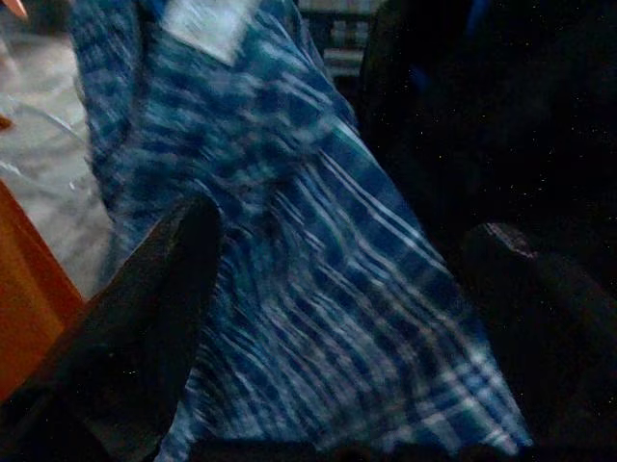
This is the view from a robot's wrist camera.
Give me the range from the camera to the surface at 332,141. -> Approximately 13.9 cm.
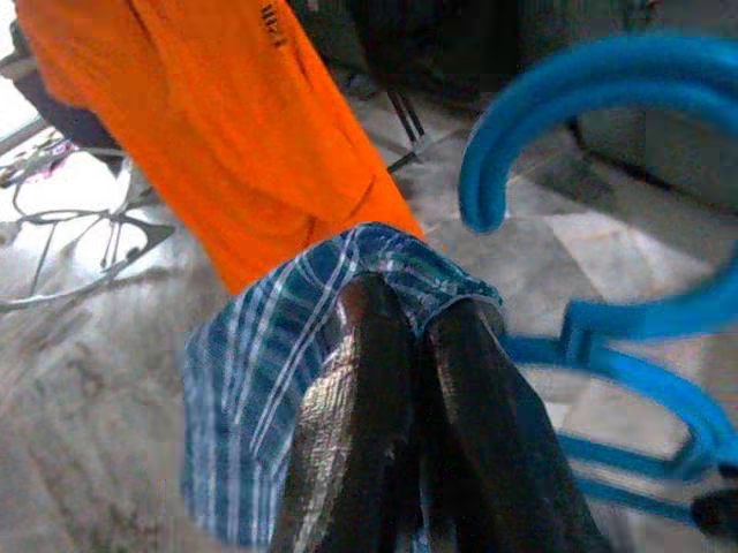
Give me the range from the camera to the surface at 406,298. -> Approximately 8.7 cm.
